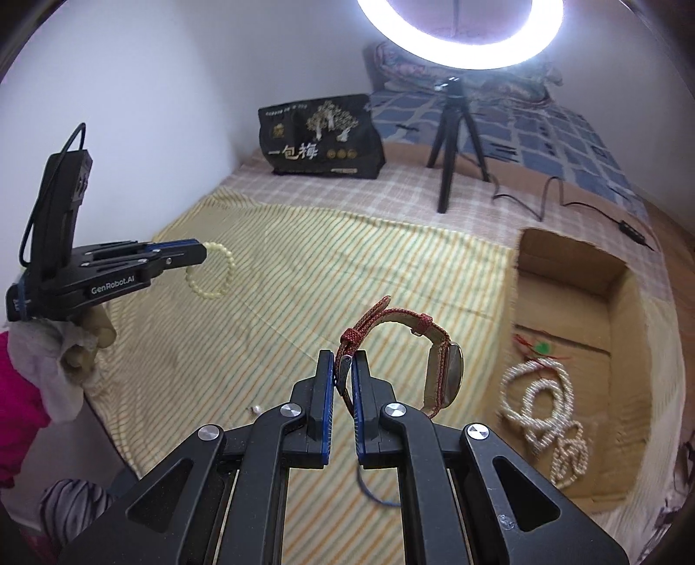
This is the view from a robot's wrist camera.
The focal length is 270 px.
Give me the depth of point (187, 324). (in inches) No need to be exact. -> Maybe 13 in.
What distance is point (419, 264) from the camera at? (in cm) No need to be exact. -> That's 30 cm.
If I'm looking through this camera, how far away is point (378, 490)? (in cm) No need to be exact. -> The depth is 18 cm.
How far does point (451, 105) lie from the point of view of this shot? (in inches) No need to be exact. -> It's about 11 in away.
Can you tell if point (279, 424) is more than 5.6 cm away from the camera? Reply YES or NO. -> YES
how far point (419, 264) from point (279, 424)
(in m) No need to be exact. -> Roughly 0.27 m.
